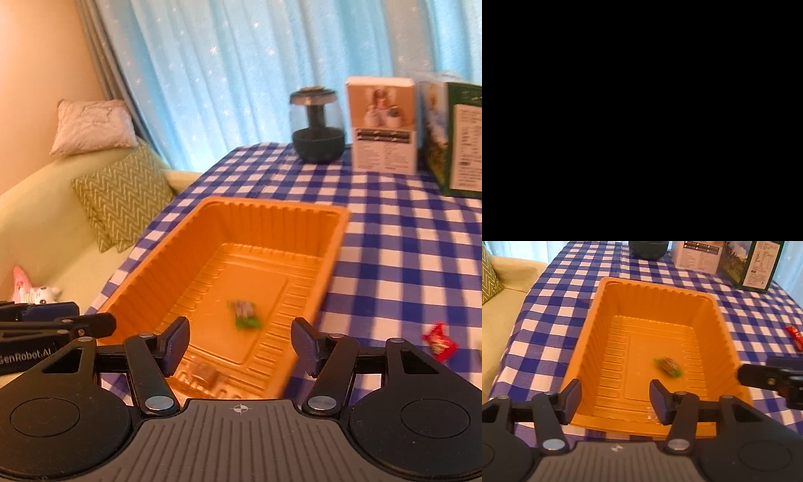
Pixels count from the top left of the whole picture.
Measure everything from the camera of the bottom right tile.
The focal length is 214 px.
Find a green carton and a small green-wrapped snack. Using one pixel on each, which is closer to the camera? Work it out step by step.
Green carton: pixel (752, 254), depth ≈ 46.4 cm
Small green-wrapped snack: pixel (668, 367), depth ≈ 30.1 cm
Comparison: 30.1 < 46.4
Answer: small green-wrapped snack
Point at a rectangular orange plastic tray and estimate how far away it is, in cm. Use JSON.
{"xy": [594, 325], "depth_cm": 28.5}
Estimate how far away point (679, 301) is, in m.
0.376
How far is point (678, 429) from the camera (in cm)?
6.8
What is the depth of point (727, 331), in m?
0.296
